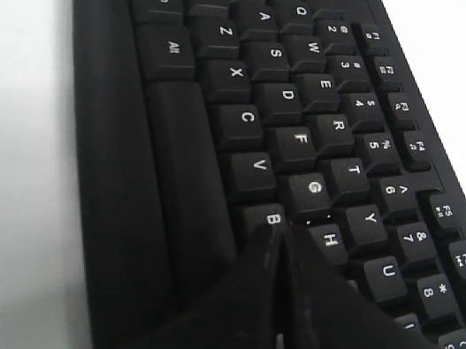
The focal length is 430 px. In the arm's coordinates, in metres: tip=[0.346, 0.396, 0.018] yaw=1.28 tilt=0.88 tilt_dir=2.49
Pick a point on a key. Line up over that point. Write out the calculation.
Key: pixel (266, 20)
Spot straight below the gripper: (264, 285)
Offset right in the picture ~ 0.000 m
Offset up in the picture ~ 0.104 m
Picture right, in the arm's axes = (cos(yaw), sin(yaw)) = (cos(1.28), sin(1.28)) = (0.287, 0.958)
Picture up, in the arm's axes = (-sin(yaw), cos(yaw)) = (-0.958, 0.287)
Move = offset right * picture right + offset up * picture up = 0.000 * (0.287, 0.958) + 0.104 * (-0.958, 0.287) = (-0.100, 0.030) m
New position = tip + move = (0.346, 0.396) + (-0.100, 0.030) = (0.246, 0.426) m
Length of the move = sqrt((-0.100)**2 + 0.030**2) = 0.104 m
Lined up before the move (within 0.02 m)? 0.104 >= 0.02, so no
